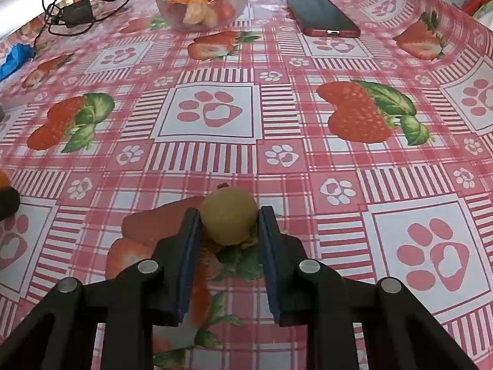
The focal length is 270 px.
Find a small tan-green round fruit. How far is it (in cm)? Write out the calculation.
Position in the image: (227, 211)
Edges: (215, 241), (241, 189)
Size in the image = sqrt((241 - 215)^2 + (241 - 189)^2) = 58 px
Real size: about 2.6 cm
Distance = focal length * real size / size in the image = 270 * 2.6 / 58 = 12.1 cm
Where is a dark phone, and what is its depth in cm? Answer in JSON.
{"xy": [320, 17], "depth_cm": 31.9}
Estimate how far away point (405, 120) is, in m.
0.173
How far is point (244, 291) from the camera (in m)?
0.105
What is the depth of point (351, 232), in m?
0.120
